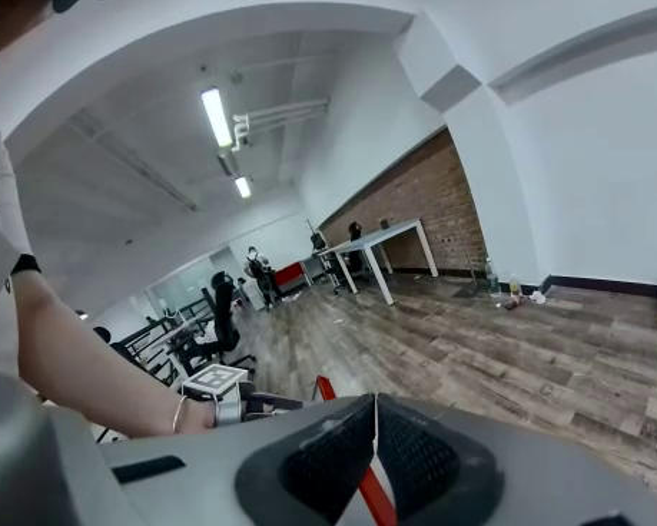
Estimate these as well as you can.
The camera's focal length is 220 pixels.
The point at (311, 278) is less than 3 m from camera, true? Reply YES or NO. NO.
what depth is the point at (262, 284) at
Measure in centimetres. 501.1
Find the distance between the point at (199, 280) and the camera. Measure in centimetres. 626.5
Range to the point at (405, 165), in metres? 2.164
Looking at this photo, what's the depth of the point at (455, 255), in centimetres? 198.8
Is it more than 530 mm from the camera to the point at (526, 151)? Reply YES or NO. YES.
